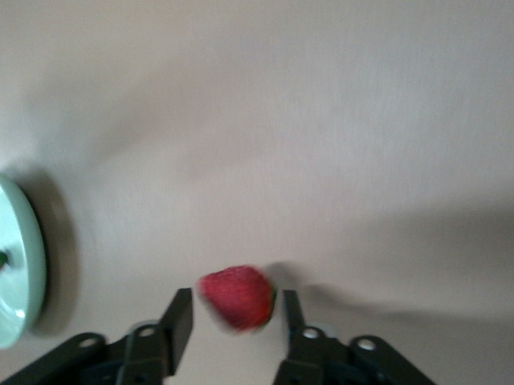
Edge to edge, the strawberry @ (238, 292) spans 3.7 cm.
The distance between the lens and the strawberry @ (238, 292) is 15.7 cm.
The real-world distance between the strawberry @ (238, 292) and the pale mint-green plate @ (13, 290) is approximately 36.4 cm.
